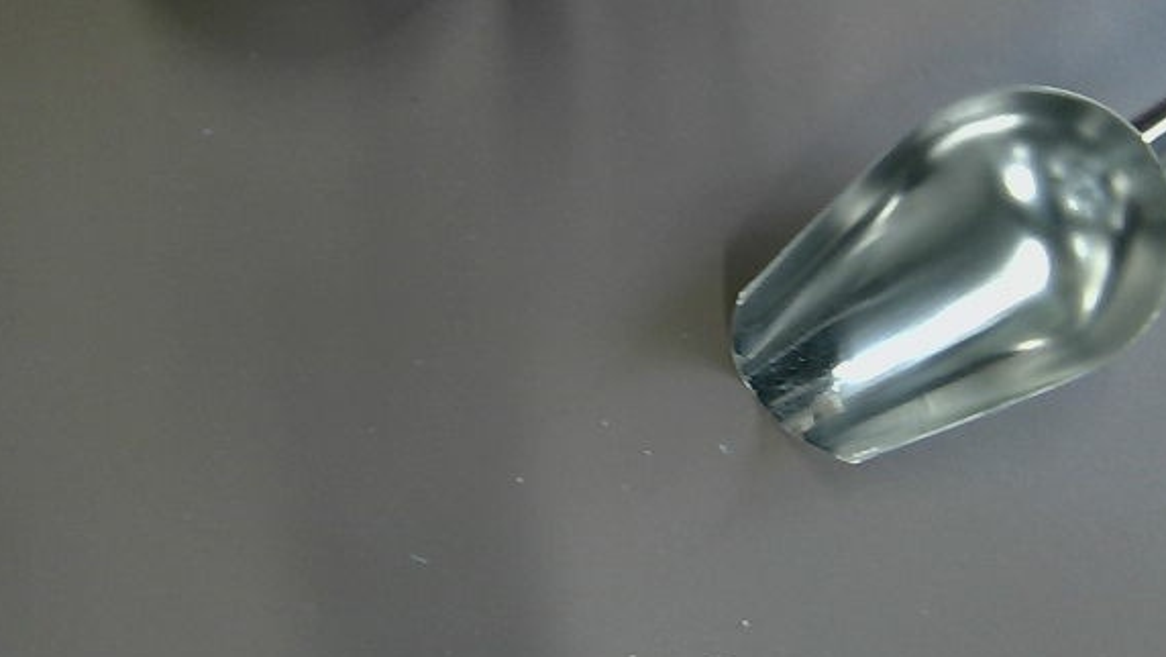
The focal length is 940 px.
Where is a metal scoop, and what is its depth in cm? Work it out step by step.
Location: (1001, 254)
Opposite edges: (940, 114), (1048, 388)
Span in the image = √((1048 - 940)² + (388 - 114)²) = 295 px
Physical span ≈ 9.9 cm
Depth = focal length · physical span / span in the image = 940 · 9.9 / 295 = 31.5 cm
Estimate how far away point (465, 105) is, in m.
0.35
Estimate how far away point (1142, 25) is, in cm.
34.5
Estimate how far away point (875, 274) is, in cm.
32.0
